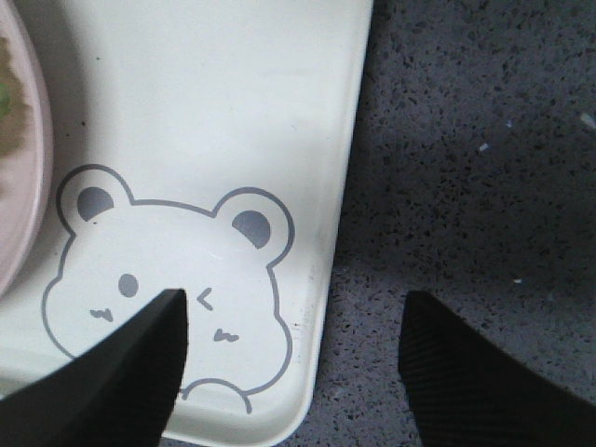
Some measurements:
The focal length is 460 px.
Prompt: To centre the tray seen at column 203, row 114 in the next shot, should the wrist yaw left or right?
Response: left

Prompt: If you were moving the tray seen at column 203, row 114 instead, would you move it left or right, as the camera sees it, to put it dead centre?
Response: right

Prompt: From the viewpoint of someone looking back toward the camera, is the pink plate seen at column 25, row 151 on their left or right?
Response: right

